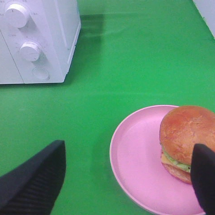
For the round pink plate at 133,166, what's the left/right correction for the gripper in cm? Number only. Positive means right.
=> 0.8
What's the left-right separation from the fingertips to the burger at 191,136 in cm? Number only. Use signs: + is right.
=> 9.0
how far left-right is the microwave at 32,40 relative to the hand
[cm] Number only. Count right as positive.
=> -19.0
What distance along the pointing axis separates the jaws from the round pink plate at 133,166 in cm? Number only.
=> 21.3
